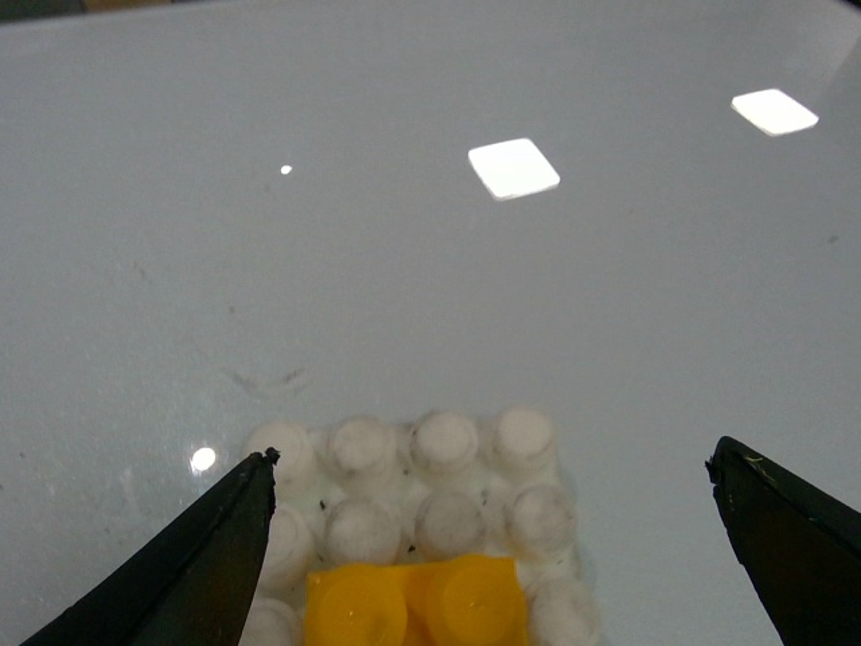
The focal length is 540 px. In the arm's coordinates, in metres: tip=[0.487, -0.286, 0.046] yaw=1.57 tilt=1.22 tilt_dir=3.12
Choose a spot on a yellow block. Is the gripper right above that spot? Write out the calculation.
Yellow block: at (462, 602)
Going straight down, the gripper lands at: (441, 552)
Offset right in the image ≈ 0.004 m
Offset up in the image ≈ -0.015 m
Image right, in the arm's axes = (cos(yaw), sin(yaw)) = (cos(1.57), sin(1.57)) = (0.001, 1.000)
Image up, in the arm's axes = (-sin(yaw), cos(yaw)) = (-1.000, 0.001)
Move = offset right × image right + offset up × image up = 0.004 × (0.001, 1.000) + (-0.015) × (-1.000, 0.001) = (0.015, 0.004) m
Goal = tip + move = (0.487, -0.286) + (0.015, 0.004) = (0.502, -0.282) m
Length of the move = √(0.015² + 0.004²) = 0.016 m
Lined up (within 0.02 m)? 0.016 < 0.02, so yes
